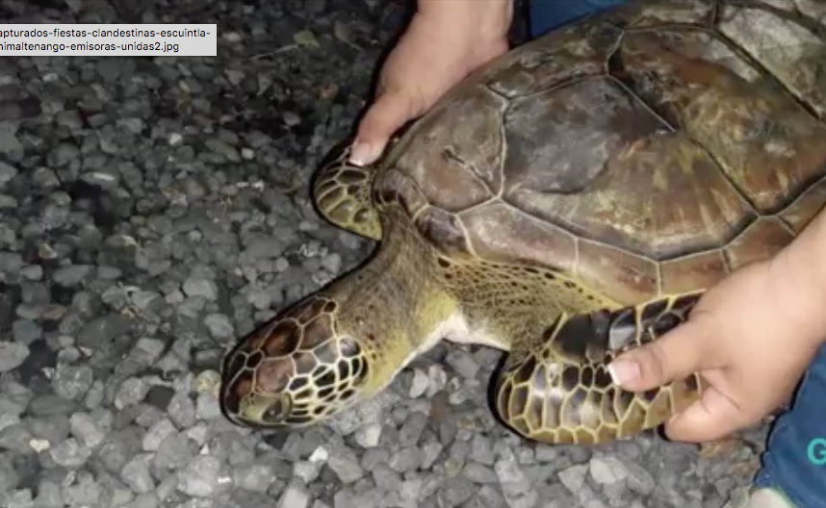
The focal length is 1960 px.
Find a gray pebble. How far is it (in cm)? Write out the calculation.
Pixel: (203, 477)
Edge pixels: (179, 479), (225, 474)
Apparent span = √((225 − 179)² + (479 − 474)²) = 46 px
True span ≈ 2.4 cm
Depth = focal length × true span / apparent span = 1960 × 2.4 / 46 = 102.3 cm
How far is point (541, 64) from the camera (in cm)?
106.8
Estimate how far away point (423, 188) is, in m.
1.040
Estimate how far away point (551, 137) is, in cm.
102.7
